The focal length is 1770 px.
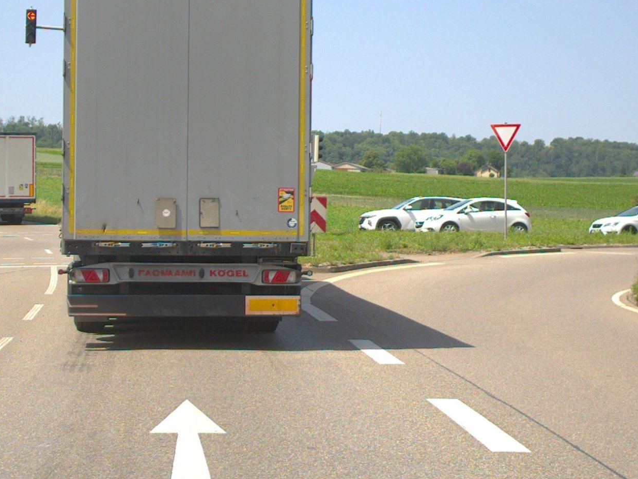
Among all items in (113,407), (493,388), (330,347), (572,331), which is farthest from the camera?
(572,331)

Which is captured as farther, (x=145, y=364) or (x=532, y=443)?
(x=145, y=364)

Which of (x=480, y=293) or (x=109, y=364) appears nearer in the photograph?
(x=109, y=364)

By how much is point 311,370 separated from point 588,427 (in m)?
4.32

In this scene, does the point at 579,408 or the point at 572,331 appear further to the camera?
the point at 572,331

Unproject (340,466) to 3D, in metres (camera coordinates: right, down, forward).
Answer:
(0.13, 1.33, 10.42)

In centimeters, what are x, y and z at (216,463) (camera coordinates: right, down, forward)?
(-61, 132, 1047)

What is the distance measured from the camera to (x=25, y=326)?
836 inches

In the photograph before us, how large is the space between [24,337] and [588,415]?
26.8ft

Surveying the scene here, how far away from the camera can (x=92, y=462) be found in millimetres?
10472

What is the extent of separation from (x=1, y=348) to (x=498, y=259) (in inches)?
985

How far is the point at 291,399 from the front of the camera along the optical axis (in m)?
14.0

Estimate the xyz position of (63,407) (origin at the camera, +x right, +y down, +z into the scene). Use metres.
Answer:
(-1.92, 1.25, 13.25)

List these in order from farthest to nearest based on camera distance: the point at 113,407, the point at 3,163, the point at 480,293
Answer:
the point at 3,163
the point at 480,293
the point at 113,407

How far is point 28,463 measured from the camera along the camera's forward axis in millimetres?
10406

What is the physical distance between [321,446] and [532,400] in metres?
3.40

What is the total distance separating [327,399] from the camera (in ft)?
46.1

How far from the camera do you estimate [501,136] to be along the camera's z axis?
155 feet

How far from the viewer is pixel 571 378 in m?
15.9

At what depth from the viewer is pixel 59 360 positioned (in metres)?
16.7

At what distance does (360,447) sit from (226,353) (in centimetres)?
677

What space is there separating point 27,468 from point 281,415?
3086mm

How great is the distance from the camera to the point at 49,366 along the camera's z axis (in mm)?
17033
